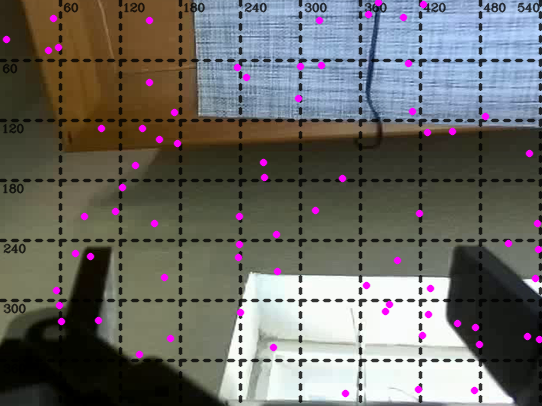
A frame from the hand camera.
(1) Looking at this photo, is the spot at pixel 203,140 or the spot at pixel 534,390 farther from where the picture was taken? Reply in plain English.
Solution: The spot at pixel 203,140 lies farther out.
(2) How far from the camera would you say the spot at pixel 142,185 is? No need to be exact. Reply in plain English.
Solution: It's about 75 cm away.
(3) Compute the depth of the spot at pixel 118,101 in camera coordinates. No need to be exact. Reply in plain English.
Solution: 64 cm.
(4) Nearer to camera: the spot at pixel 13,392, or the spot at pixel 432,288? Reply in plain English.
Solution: The closer one is the spot at pixel 13,392.
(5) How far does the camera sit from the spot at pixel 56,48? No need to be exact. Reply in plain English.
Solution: I'd estimate 61 cm.
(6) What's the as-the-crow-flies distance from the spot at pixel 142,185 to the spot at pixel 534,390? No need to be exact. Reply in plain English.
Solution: About 68 cm apart.
